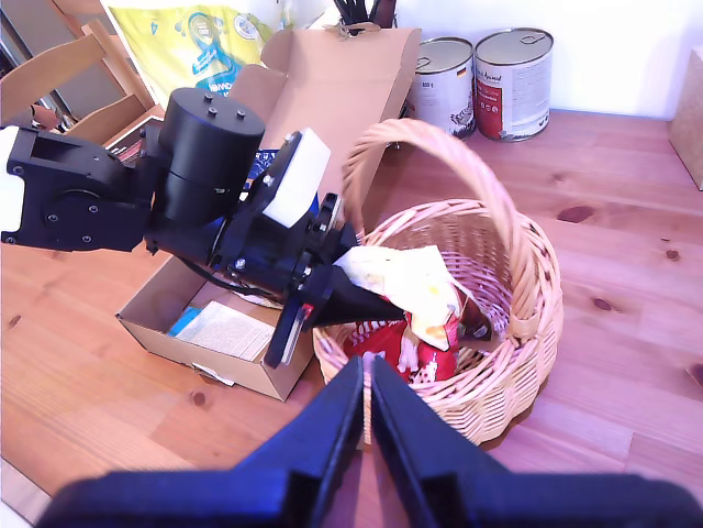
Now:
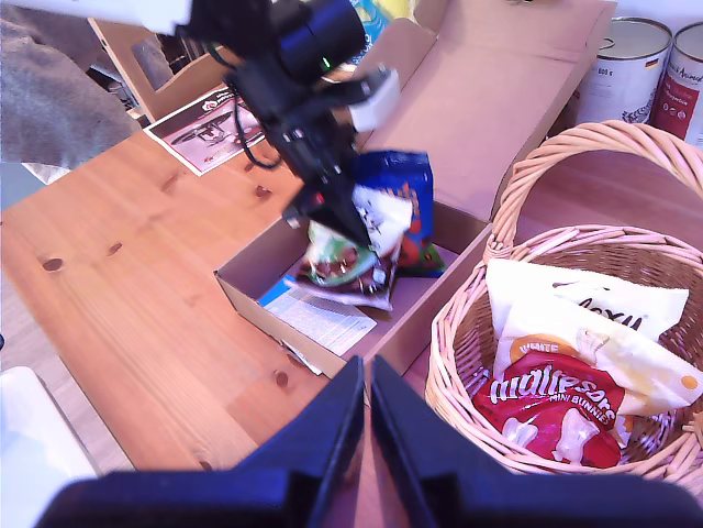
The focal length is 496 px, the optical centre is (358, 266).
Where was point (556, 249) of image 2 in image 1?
[401, 228]
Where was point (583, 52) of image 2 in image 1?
[400, 72]
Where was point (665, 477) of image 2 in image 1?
[493, 373]
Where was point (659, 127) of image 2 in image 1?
[482, 122]
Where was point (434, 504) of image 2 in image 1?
on the gripper
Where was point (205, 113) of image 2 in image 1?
hidden
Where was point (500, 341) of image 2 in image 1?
hidden
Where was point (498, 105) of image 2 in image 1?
[345, 125]
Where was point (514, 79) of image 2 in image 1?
[354, 102]
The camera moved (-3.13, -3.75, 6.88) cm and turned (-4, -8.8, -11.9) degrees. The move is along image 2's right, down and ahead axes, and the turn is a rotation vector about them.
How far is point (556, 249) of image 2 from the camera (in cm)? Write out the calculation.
In image 1: (401, 228)
Lens distortion: small
Corrected for the turn = (401, 228) rotated by (4, 8.8, 11.9) degrees = (490, 210)
Disparity in x = 490 - 556 = -66 px
Pixels from centre = 490 - 358 = 132 px
Depth = (focal length × move right - pixels from centre × move ahead) / disparity = (496 × (-3.13) - 132 × 6.88) / (-66) = (-1552.48 - 908.16) / (-66) = -2460.64 / (-66) = 37.3 cm
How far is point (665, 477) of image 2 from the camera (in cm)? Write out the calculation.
In image 1: (493, 373)
Lens distortion: small
Corrected for the turn = (493, 373) rotated by (4, 8.8, 11.9) degrees = (553, 376)
Disparity in x = 553 - 665 = -112 px
Pixels from centre = 553 - 358 = 195 px
Depth = (focal length × move right - pixels from centre × move ahead) / disparity = (496 × (-3.13) - 195 × 6.88) / (-112) = (-1552.48 - 1341.6) / (-112) = -2894.08 / (-112) = 25.8 cm
